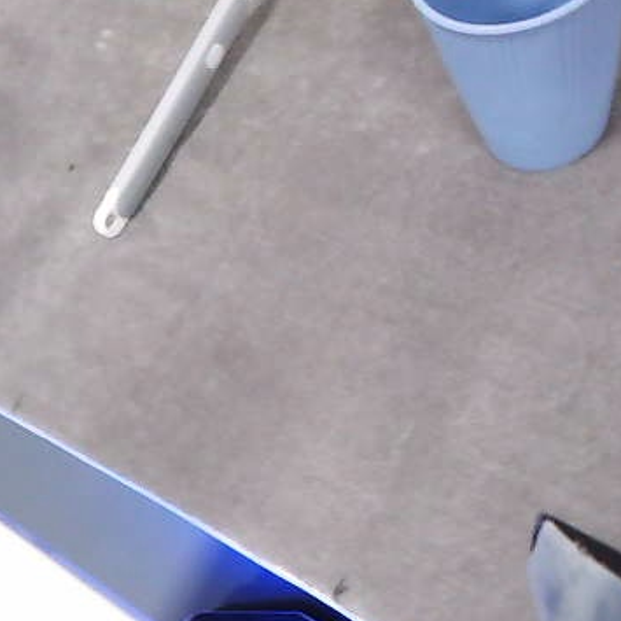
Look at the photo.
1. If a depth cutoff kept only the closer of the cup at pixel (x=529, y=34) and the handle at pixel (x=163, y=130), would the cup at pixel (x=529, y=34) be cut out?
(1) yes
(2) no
(2)
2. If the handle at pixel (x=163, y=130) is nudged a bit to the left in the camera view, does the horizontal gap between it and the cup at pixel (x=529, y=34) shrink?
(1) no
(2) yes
(1)
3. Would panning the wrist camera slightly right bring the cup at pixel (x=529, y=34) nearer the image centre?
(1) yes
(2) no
(1)
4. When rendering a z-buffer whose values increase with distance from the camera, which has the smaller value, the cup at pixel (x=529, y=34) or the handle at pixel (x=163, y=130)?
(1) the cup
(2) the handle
(1)
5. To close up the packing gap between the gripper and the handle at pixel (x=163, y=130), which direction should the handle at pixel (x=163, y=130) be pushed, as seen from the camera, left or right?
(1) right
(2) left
(1)
